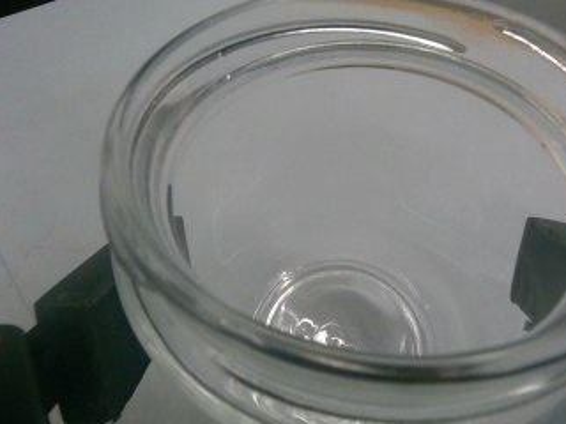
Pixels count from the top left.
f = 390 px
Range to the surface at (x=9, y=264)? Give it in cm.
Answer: Depth: 20.1 centimetres.
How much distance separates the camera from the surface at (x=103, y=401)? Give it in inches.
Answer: 2.7 inches or so.
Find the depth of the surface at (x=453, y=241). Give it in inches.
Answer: I'd estimate 7.5 inches.
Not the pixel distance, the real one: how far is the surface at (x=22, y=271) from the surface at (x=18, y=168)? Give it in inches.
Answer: It's about 3.0 inches.
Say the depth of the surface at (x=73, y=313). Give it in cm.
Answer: The camera is 6.4 centimetres from the surface at (x=73, y=313).
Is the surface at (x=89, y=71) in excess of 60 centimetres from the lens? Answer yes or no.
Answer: no
